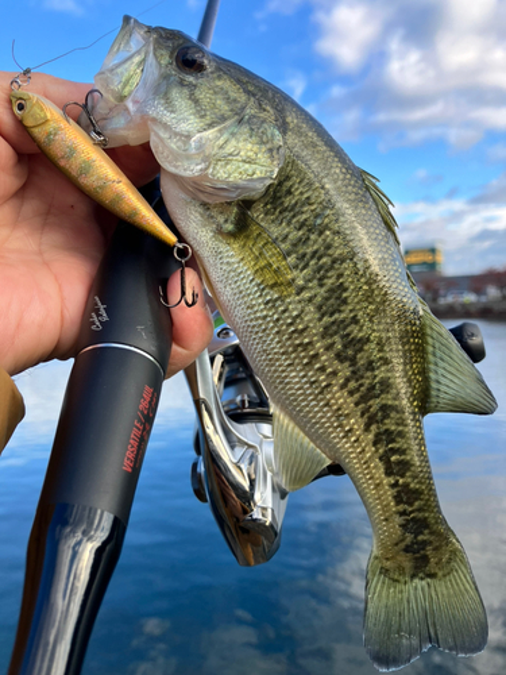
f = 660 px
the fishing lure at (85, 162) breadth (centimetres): 1.2
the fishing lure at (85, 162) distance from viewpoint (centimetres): 18.0
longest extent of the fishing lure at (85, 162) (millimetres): 62
